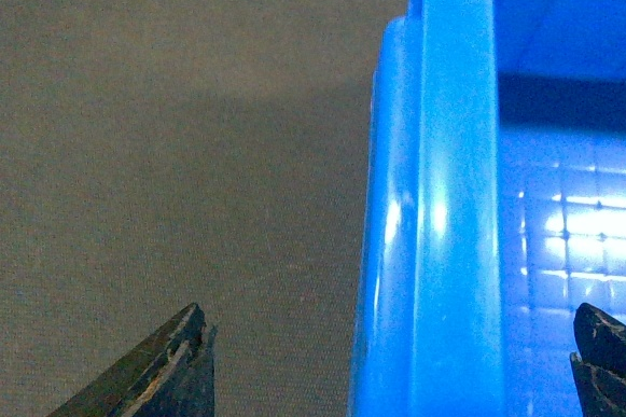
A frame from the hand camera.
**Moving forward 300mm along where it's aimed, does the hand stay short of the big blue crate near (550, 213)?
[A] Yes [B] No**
[B] No

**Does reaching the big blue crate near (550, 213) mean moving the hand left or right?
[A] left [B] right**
[B] right

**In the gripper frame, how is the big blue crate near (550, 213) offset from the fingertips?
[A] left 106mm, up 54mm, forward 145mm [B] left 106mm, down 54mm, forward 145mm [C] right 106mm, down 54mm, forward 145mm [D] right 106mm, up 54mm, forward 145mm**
[C] right 106mm, down 54mm, forward 145mm

